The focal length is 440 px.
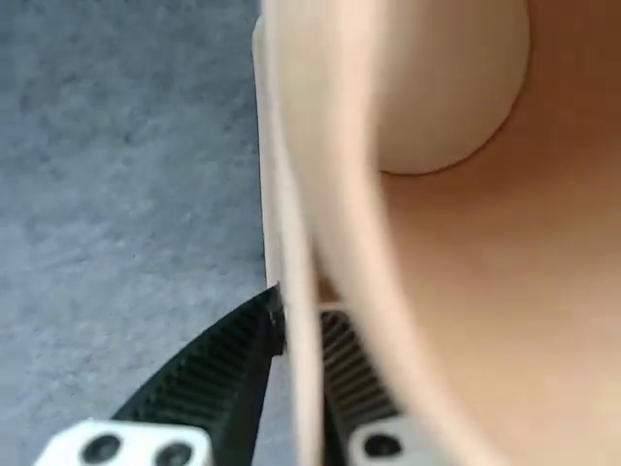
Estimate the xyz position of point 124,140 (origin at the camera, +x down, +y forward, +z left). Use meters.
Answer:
(-0.047, 0.226, 0.095)

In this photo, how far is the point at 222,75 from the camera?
0.741 ft

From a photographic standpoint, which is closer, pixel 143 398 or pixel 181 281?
pixel 143 398

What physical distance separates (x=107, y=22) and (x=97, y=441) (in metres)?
0.212

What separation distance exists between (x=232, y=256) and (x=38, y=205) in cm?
10.2

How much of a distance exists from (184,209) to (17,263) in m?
0.090

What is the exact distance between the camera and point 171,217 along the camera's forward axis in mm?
231

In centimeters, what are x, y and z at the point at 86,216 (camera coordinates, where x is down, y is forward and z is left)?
(-0.8, 22.8, 11.6)

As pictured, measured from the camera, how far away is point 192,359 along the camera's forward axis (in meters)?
0.097

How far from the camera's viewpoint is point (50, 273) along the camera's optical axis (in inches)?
9.03

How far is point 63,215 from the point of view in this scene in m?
0.227

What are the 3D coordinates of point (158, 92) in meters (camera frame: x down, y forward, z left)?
(-0.071, 0.224, 0.077)

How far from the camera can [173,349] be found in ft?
0.781

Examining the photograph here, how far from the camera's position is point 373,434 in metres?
0.075

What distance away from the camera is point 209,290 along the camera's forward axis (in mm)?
236

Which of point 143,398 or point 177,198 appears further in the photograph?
point 177,198

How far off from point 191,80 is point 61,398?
183mm

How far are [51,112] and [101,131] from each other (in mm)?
26

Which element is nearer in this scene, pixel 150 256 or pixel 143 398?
pixel 143 398

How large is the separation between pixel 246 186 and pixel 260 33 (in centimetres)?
7.8

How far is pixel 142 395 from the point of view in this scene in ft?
0.281
